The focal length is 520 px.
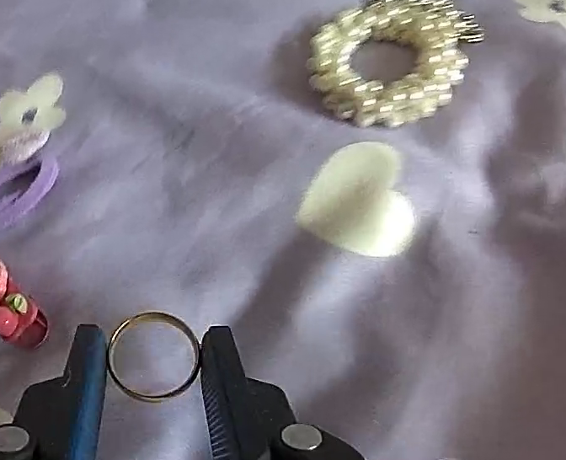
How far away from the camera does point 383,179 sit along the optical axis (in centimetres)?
16.1

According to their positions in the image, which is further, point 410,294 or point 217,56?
point 217,56

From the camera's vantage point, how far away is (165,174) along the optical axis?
173mm

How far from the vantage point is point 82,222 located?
167mm

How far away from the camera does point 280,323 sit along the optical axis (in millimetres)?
141

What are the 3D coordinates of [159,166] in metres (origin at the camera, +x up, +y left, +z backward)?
(0.022, 0.043, -0.175)

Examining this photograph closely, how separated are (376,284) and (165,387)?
0.211 ft

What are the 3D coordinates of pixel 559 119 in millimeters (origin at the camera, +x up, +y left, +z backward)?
(36, -100, -162)

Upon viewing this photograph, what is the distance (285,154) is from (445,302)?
7.1 cm

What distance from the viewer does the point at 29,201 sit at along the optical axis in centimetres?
17.1

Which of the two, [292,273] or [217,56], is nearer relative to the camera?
[292,273]

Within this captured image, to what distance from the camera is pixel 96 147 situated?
0.604 ft

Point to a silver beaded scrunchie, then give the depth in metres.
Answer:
(391, 67), 0.185 metres

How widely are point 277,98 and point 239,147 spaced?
0.085 ft

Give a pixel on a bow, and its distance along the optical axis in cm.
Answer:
(3, 181), 17.3 cm

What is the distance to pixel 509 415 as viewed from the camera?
114mm

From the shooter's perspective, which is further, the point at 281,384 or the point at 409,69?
the point at 409,69

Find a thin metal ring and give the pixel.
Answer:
[131, 377]

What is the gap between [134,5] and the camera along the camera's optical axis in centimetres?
22.9

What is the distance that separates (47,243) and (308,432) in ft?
0.40
